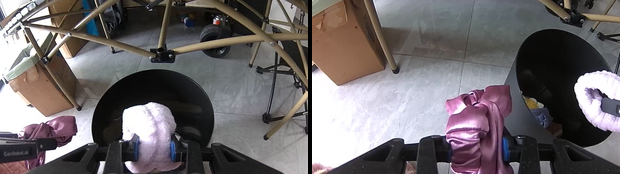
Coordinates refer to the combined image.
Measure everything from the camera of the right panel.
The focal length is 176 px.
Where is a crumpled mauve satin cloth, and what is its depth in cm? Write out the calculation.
Position in the image: (478, 116)
Endpoints: (445, 134), (503, 132)
Apparent size = √((503 − 445)² + (134 − 132)²) = 58 px
Physical size ≈ 4.1 cm
Depth = focal length × physical size / apparent size = 176 × 4.1 / 58 = 12.4 cm
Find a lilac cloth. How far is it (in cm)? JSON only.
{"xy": [602, 98], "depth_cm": 19.0}
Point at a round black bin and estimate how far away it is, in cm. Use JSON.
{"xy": [562, 60], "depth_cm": 36.9}
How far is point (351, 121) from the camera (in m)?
0.44
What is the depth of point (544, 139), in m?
0.23
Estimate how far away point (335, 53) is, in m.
0.36
